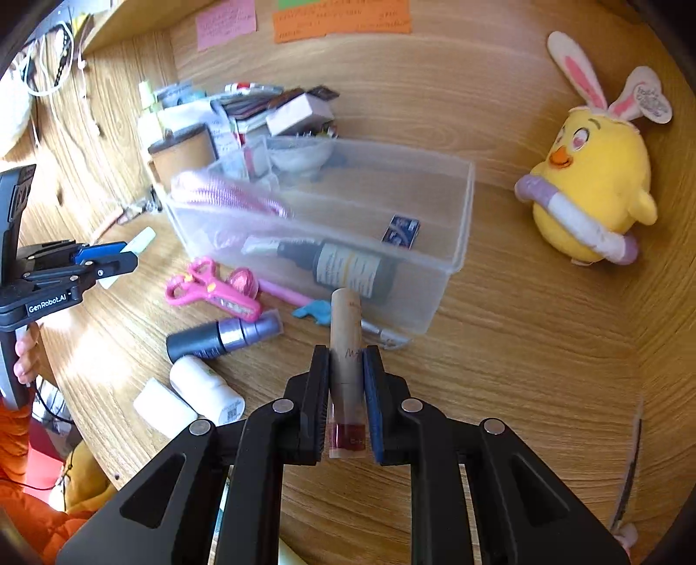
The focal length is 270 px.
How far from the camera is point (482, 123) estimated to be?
10.70 inches

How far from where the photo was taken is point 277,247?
184 millimetres

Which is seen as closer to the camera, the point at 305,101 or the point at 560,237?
the point at 560,237

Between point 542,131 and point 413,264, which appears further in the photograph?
point 542,131

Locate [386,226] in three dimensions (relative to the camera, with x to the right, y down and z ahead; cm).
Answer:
(4.4, -6.4, 26.8)

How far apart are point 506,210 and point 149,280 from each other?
0.437m

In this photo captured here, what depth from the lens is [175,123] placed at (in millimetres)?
292

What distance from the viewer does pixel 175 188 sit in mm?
191

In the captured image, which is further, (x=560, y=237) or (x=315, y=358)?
(x=560, y=237)

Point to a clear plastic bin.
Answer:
(453, 244)

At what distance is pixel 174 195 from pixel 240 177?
0.359ft

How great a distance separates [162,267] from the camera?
0.845 feet

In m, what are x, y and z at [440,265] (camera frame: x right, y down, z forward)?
(0.049, -0.012, 0.128)

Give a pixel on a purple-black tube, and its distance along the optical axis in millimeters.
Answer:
(226, 337), 170 millimeters

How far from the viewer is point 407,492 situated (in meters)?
0.115

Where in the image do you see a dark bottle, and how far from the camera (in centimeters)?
(348,267), 16.7 centimeters

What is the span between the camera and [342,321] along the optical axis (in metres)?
0.128

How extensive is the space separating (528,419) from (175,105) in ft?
2.071

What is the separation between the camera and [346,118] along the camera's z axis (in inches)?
13.60

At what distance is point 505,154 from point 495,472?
1.249 ft

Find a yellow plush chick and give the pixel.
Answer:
(587, 183)
